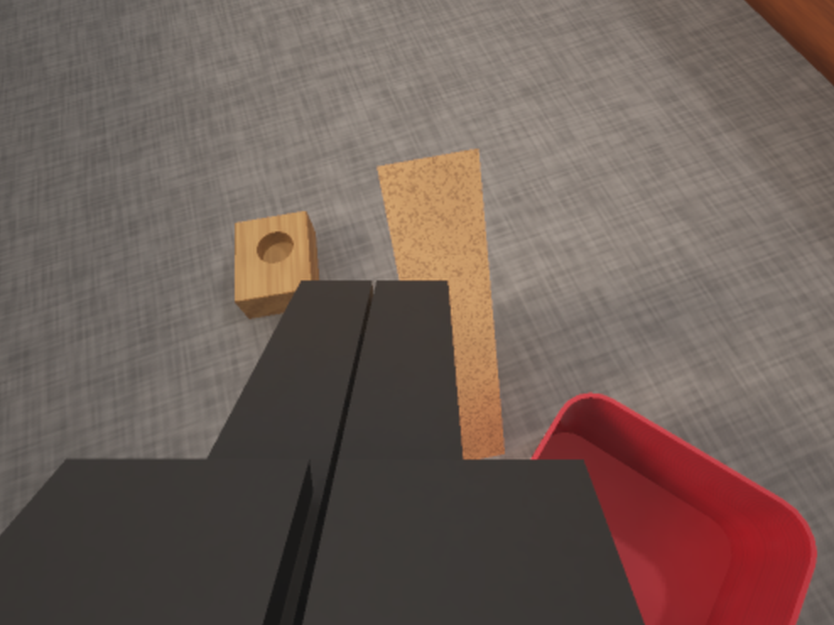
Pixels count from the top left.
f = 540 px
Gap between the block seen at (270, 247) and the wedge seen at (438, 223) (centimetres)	7.6
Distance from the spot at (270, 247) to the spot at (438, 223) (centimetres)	22.0
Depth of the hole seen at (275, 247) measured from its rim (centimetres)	1.6
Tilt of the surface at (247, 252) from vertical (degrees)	89
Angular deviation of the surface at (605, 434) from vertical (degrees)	0
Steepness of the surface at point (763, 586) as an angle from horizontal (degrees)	90
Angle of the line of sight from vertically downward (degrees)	25
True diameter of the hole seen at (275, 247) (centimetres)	2.9
